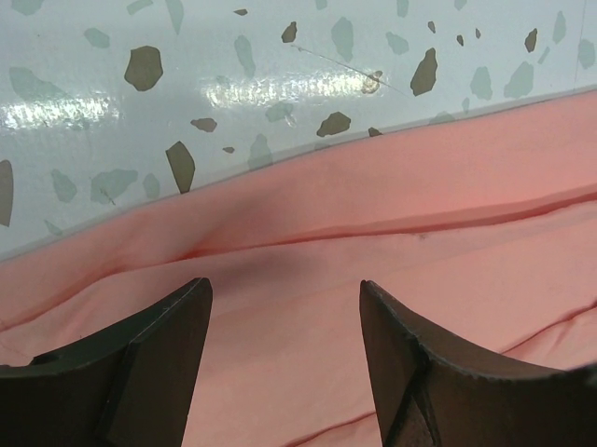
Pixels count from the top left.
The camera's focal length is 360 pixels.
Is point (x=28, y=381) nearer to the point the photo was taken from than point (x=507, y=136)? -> yes
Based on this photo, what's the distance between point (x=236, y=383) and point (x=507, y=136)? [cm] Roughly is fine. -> 22 cm
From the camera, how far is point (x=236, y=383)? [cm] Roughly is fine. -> 21 cm
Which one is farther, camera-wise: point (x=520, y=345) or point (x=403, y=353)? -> point (x=520, y=345)
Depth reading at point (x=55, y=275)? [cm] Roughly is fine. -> 16 cm
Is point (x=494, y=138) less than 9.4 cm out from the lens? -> no
